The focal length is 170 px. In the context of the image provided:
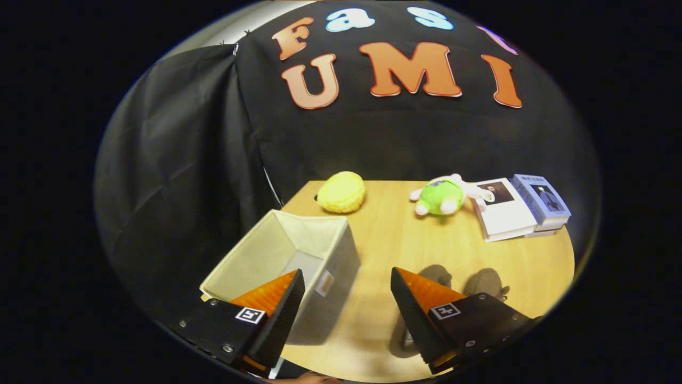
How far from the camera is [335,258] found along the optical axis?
254 millimetres

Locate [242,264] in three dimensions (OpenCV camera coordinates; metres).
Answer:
(-0.208, 0.151, 0.286)

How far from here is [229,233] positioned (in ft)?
2.434

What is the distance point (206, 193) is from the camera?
2.107 feet

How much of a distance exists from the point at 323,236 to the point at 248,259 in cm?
17.2

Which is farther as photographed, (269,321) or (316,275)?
(316,275)

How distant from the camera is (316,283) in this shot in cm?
20.2

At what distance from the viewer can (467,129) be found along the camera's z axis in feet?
1.705

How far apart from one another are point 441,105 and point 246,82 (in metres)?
1.060

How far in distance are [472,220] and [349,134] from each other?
633 millimetres

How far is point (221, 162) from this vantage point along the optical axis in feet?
2.359

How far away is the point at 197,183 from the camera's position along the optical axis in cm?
59.5

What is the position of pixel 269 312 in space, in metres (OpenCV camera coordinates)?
(-0.043, 0.074, 0.072)

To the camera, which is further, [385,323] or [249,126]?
[249,126]

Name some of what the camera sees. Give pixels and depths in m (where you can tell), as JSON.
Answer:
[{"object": "yellow plush toy", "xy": [341, 192], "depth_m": 0.532}, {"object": "green plush toy", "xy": [443, 196], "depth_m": 0.406}, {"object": "shoes", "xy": [487, 281]}, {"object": "small tag", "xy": [324, 282], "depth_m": 0.221}, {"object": "wooden table", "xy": [394, 245], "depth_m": 0.422}, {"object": "storage box", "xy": [290, 256], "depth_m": 0.415}]

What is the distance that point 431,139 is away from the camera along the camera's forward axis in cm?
61.4

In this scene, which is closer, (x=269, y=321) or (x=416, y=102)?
(x=269, y=321)

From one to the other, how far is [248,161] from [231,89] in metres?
0.559
